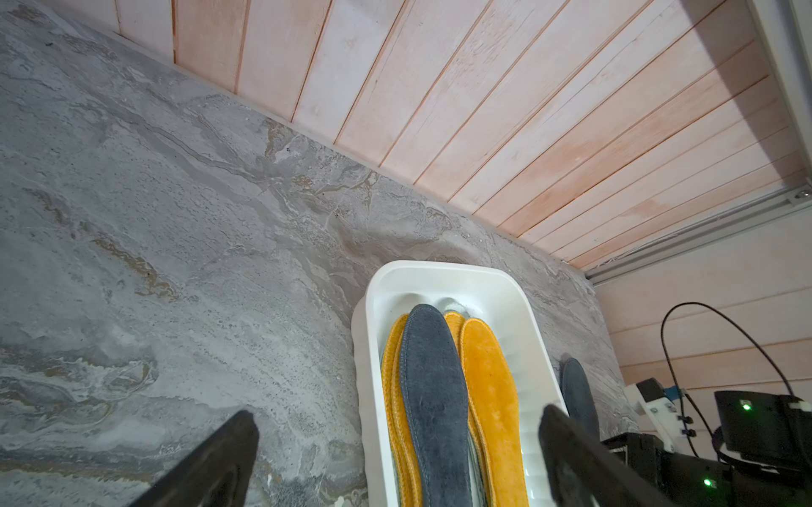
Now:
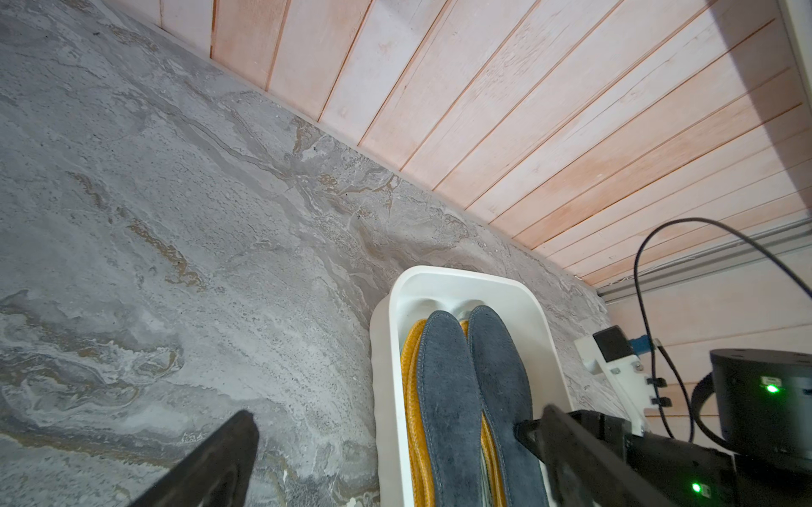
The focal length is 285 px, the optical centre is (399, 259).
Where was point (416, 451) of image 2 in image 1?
[402, 445]
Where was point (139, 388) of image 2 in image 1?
[112, 404]
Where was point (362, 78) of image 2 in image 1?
[331, 75]
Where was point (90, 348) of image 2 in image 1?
[57, 367]
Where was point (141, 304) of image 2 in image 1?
[110, 319]
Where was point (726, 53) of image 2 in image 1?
[691, 29]
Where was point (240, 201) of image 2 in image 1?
[210, 207]
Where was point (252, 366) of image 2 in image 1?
[231, 373]
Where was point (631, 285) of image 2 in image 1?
[618, 266]
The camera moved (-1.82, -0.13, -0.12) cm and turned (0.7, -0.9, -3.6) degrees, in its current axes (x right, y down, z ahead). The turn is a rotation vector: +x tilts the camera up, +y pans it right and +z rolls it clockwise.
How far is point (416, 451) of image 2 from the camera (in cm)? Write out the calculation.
In image 1: (402, 445)
Lens distortion: small, but non-square pixels can throw off triangulation
Depth by eye ≈ 24.7 cm
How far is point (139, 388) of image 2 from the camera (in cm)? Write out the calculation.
In image 1: (112, 404)
Lens distortion: small, but non-square pixels can throw off triangulation
Depth by eye ≈ 19.3 cm
